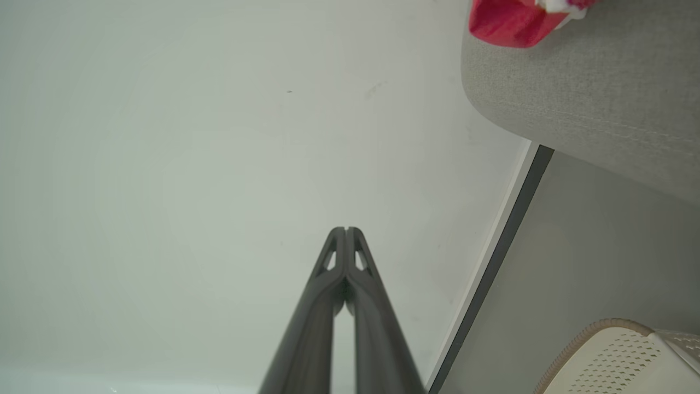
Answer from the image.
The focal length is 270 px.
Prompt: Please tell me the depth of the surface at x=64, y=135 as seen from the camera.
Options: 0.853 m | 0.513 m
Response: 0.513 m

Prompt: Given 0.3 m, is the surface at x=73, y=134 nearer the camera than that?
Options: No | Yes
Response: No

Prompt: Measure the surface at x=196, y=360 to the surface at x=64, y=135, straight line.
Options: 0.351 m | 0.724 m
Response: 0.724 m

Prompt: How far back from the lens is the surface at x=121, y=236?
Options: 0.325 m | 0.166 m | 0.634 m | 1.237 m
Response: 0.634 m

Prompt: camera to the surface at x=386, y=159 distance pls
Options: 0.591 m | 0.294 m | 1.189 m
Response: 0.591 m

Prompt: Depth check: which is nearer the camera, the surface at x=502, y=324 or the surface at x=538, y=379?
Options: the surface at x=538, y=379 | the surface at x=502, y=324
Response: the surface at x=538, y=379

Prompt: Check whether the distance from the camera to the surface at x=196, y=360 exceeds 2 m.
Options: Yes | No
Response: No

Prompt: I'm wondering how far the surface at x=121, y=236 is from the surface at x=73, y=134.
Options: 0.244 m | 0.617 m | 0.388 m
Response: 0.244 m

